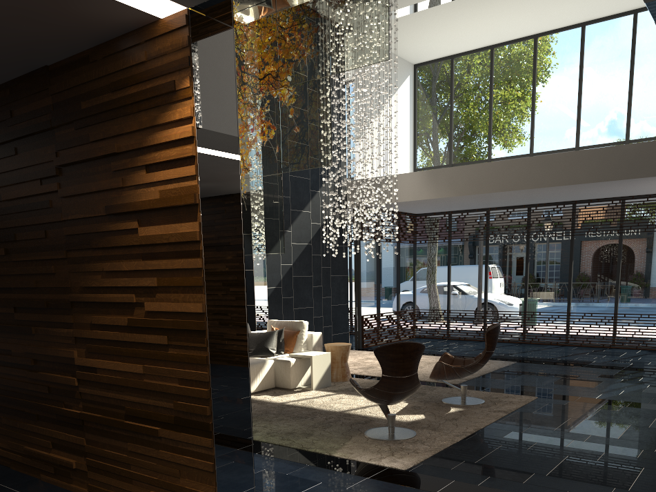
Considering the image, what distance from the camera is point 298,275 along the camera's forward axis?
10.6 metres

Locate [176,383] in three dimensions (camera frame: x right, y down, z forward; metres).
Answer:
(-0.87, 0.77, 3.33)

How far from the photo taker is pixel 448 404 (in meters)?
6.57

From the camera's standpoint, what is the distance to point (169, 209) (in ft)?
11.1

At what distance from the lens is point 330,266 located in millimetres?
11360

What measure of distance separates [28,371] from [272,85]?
2711 mm

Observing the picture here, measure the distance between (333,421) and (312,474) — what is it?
1.63 metres

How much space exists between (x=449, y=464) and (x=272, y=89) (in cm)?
308

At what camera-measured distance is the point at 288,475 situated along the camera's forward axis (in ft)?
14.0

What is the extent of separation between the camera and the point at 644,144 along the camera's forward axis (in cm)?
910

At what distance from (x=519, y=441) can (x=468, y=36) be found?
9469 mm

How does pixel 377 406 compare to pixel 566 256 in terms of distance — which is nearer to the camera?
pixel 377 406

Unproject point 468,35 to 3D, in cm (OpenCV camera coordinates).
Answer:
(270, -390, 1255)

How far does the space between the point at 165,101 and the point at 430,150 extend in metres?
11.0

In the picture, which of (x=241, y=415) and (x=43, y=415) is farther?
(x=43, y=415)

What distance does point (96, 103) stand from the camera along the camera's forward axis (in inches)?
148

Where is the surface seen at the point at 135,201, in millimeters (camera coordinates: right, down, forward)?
(-1079, -233, 3500)

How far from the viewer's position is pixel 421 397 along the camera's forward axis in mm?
6968

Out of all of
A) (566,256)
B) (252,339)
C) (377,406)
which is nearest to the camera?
(377,406)

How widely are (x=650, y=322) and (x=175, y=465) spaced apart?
10195 millimetres

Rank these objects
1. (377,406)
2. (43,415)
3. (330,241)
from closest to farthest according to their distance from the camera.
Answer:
(43,415), (377,406), (330,241)

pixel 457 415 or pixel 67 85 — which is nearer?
pixel 67 85

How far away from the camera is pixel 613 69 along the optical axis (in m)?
11.6
